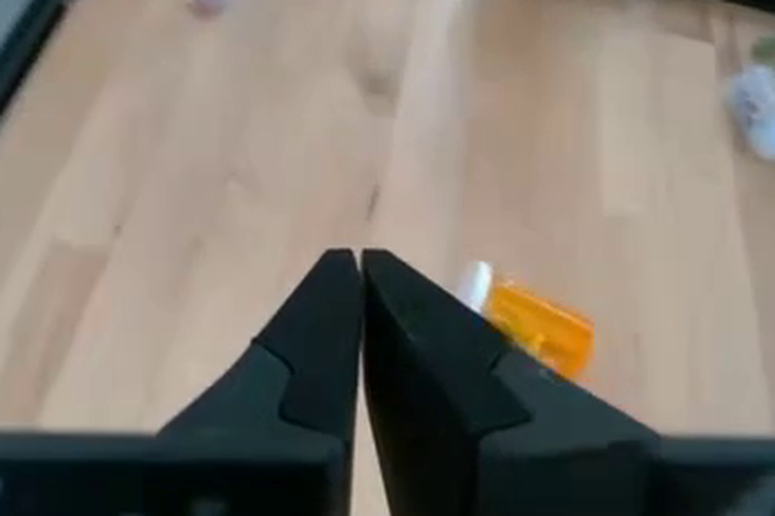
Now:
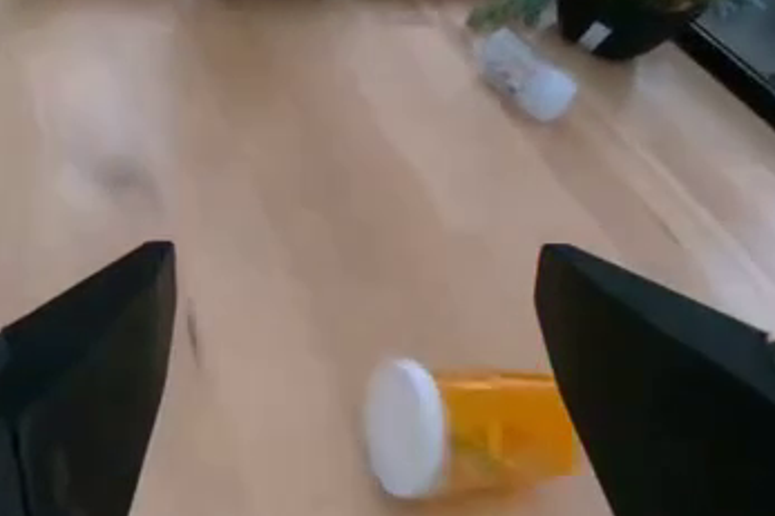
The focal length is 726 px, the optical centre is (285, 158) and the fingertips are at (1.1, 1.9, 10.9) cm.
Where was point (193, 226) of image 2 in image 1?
[409, 139]
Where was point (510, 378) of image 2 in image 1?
[557, 307]
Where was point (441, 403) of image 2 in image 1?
[491, 292]
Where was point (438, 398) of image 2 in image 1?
[487, 285]
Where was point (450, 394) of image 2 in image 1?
[497, 287]
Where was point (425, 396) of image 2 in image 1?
[481, 280]
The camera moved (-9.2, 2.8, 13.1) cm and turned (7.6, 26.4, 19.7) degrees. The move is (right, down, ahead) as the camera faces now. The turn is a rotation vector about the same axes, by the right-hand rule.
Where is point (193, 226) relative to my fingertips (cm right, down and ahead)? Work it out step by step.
In image 1: (409, 139)
Lens distortion: small
Without the rotation = (409, 139) rotated by (-7.6, -26.4, -19.7) degrees = (76, 253)
Parallax in x = 76 − 193 = -117 px
Pixels from centre = 76 − 285 = -209 px
Depth = (focal length × move right − pixels from centre × move ahead) ÷ parallax = (726 × (-9.2) − (-209) × 13.1) ÷ (-117) = (-6679.2 − (-2737.9)) ÷ (-117) = -3941.3 ÷ (-117) = 33.7 cm
Right of the camera = (x − centre x) × depth ÷ focal length = (193 − 285) × 33.7 ÷ 726 = -4.3 cm
Down from the camera = (y − centre y) × depth ÷ focal length = (226 − 158) × 33.7 ÷ 726 = 3.2 cm
From the fingertips = (right, down, depth) − fingertips = (-4.3, 3.2, 33.7) − (1.1, 1.9, 10.9) = (-5.4, 1.3, 22.8) cm
Is that point where the fingertips would close? no
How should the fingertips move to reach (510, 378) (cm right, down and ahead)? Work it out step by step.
In image 1: (557, 307)
Lens distortion: small
Without the rotation = (557, 307) rotated by (-7.6, -26.4, -19.7) degrees = (268, 354)
Parallax in x = 268 − 510 = -242 px
Pixels from centre = 268 − 285 = -17 px
Depth = (focal length × move right − pixels from centre × move ahead) ÷ parallax = (726 × (-9.2) − (-17) × 13.1) ÷ (-242) = (-6679.2 − (-222.7)) ÷ (-242) = -6456.5 ÷ (-242) = 26.7 cm
Right of the camera = (x − centre x) × depth ÷ focal length = (510 − 285) × 26.7 ÷ 726 = 8.3 cm
Down from the camera = (y − centre y) × depth ÷ focal length = (378 − 158) × 26.7 ÷ 726 = 8.1 cm
From the fingertips = (right, down, depth) − fingertips = (8.3, 8.1, 26.7) − (1.1, 1.9, 10.9) = (7.2, 6.2, 15.8) cm
Is that point where the fingertips would close? no
